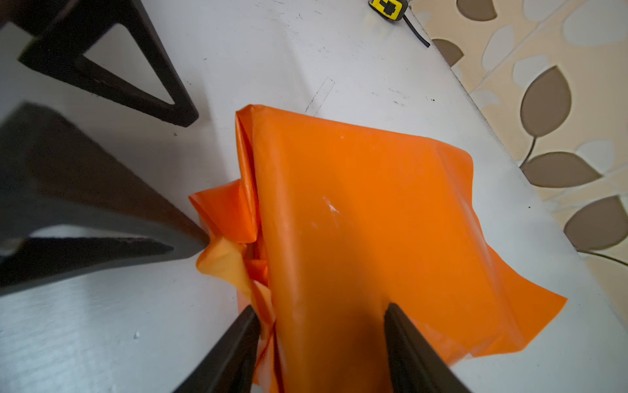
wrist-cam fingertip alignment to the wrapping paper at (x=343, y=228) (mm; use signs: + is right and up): 13, 17
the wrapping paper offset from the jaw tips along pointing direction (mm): 38
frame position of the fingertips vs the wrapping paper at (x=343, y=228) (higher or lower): lower
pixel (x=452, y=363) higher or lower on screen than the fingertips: lower
